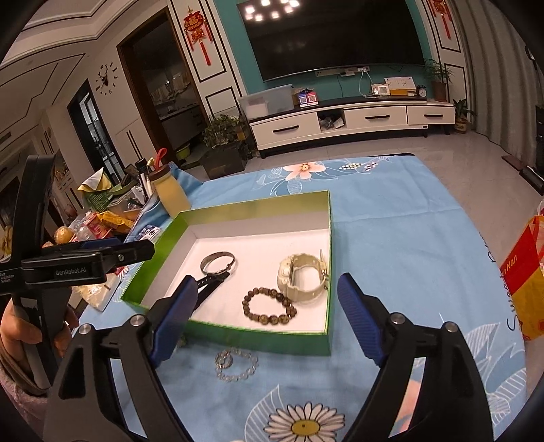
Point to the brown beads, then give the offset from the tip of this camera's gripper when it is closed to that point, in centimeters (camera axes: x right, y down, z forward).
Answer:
[269,306], offset (-0.1, 7.1, 12.1)

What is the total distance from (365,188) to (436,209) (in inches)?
6.00

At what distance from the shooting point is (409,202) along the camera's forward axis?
1.037ft

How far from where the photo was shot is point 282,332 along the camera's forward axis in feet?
0.48

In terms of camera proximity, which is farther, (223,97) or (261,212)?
(223,97)

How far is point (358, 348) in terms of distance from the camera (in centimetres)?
17.5

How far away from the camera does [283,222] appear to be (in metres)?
0.34

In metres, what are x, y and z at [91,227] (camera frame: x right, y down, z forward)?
(-0.501, 0.018, 0.432)

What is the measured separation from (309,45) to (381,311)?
6.955ft

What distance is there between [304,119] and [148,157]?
2127 mm

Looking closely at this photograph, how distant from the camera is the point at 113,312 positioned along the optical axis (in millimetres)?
305

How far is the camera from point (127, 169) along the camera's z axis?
54.9cm

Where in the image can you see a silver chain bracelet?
[236,366]

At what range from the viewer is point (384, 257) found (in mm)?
254

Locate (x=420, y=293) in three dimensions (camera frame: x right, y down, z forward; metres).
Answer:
(0.182, 0.087, 0.193)

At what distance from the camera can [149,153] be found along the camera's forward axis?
2411 millimetres

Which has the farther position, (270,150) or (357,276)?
(270,150)

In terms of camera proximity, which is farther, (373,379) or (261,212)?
(261,212)

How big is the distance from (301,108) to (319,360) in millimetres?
1816
